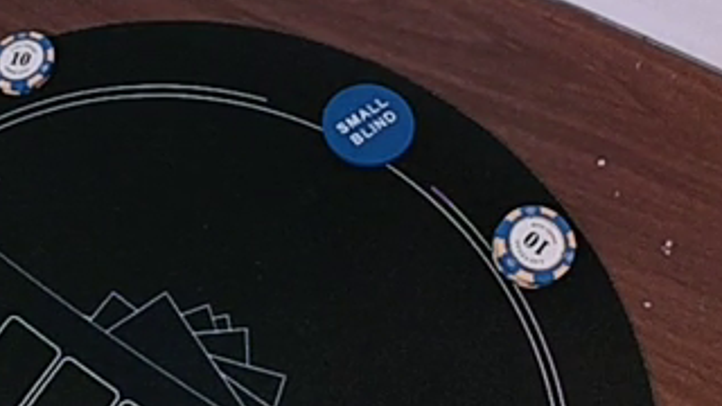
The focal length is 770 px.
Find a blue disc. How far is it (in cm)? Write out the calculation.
Position in the image: (368, 122)
Edge pixels: (323, 126), (414, 126)
Apparent span = 414 - 323 = 91 px
Real span: about 4.7 cm
Depth = focal length * real span / apparent span = 770 * 4.7 / 91 = 39.8 cm
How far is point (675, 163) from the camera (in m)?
0.39
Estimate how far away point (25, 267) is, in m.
0.36
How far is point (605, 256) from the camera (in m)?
0.36
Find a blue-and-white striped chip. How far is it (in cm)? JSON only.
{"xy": [533, 242], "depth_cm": 35.2}
